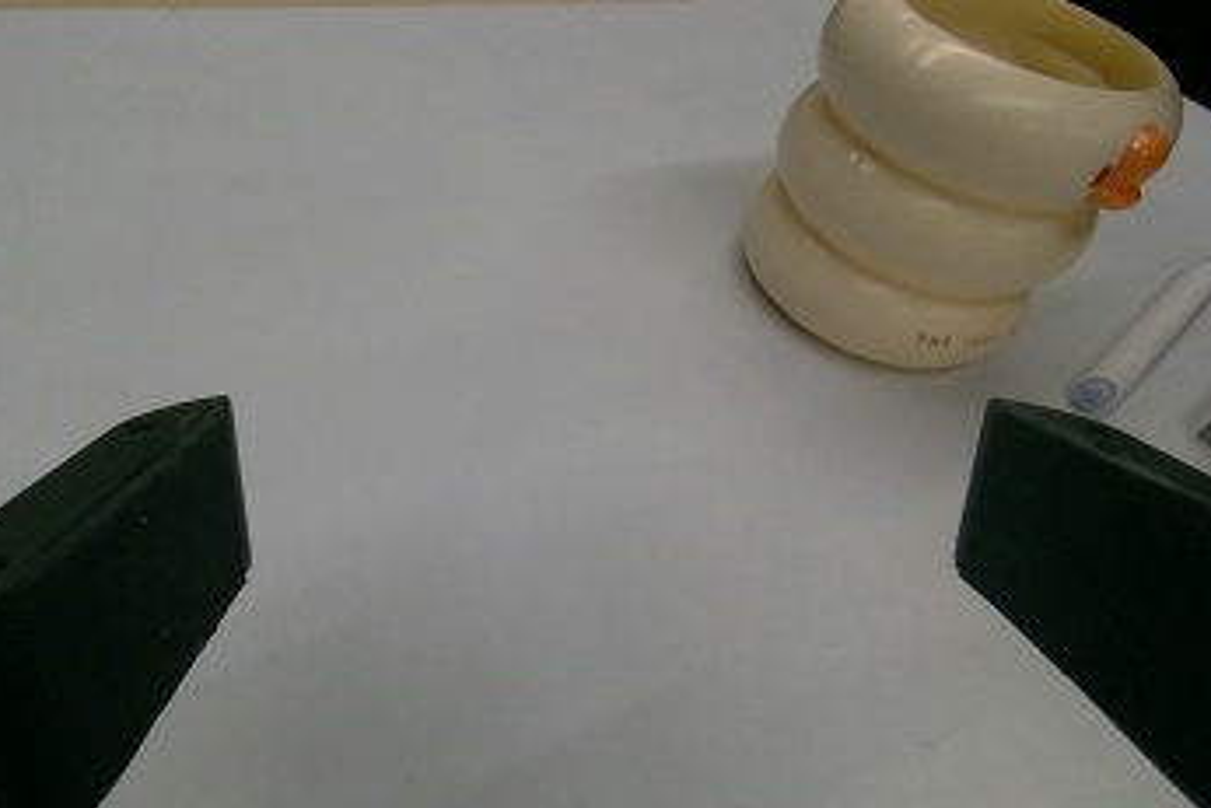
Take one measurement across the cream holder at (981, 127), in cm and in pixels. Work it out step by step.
Physical size: about 9.5 cm
Opposite edges: (793, 107), (1089, 234)
Apparent size = sqrt((1089 - 793)^2 + (234 - 107)^2) = 322 px
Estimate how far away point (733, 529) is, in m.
0.205
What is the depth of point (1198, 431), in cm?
26.5
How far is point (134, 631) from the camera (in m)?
0.071
